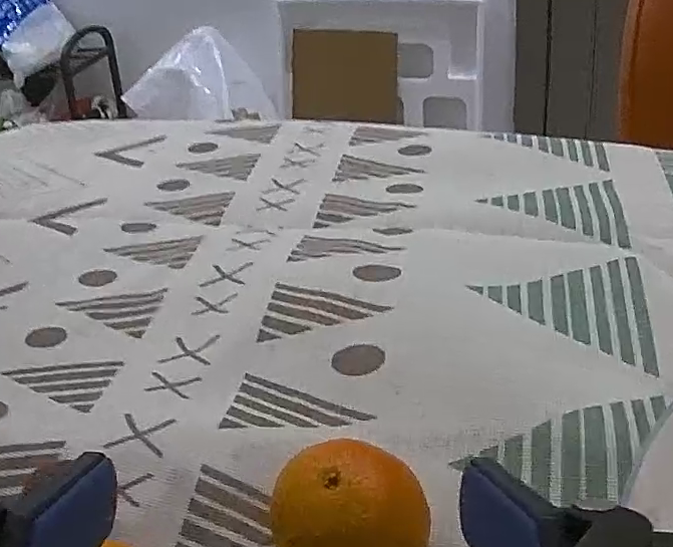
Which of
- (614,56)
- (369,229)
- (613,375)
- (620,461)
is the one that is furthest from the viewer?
(614,56)

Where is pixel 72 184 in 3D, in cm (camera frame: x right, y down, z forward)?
(-15.1, -5.2, 41.1)

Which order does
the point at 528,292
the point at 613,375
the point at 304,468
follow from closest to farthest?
the point at 304,468 < the point at 613,375 < the point at 528,292

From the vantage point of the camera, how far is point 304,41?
1.62 metres

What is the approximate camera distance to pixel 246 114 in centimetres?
157.2

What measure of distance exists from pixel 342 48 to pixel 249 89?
0.739ft

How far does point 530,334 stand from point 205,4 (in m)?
1.61

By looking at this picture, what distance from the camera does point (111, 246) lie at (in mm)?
345

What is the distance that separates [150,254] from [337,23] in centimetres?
137.6

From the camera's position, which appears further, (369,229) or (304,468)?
(369,229)

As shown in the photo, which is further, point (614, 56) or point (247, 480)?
point (614, 56)

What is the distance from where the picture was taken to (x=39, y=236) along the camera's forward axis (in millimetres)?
358

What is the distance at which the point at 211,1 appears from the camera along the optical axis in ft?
5.50

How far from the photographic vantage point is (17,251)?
34.9cm

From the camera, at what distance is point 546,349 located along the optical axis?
256 mm

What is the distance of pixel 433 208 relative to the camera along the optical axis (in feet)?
1.16

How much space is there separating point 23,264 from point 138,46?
1.59 m

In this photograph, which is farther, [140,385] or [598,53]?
[598,53]

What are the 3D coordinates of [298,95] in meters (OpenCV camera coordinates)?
(-0.084, -0.405, 1.676)

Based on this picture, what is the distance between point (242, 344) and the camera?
10.70 inches

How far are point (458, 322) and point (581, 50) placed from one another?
55.45 inches

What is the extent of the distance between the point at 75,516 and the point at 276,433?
13.0 cm

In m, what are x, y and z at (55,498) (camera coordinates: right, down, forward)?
(-0.042, 0.034, 0.103)
